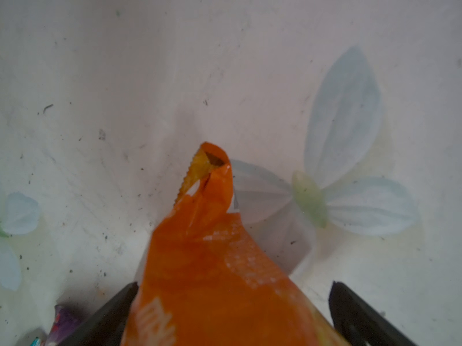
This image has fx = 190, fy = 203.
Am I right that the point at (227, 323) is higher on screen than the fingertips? No.
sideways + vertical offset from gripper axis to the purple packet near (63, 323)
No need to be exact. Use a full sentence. Move the gripper 12 cm to the left and 6 cm down.
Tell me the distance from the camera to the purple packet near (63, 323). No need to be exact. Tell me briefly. That's 14 cm.
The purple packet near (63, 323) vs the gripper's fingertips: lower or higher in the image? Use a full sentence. The purple packet near (63, 323) is lower in the image.
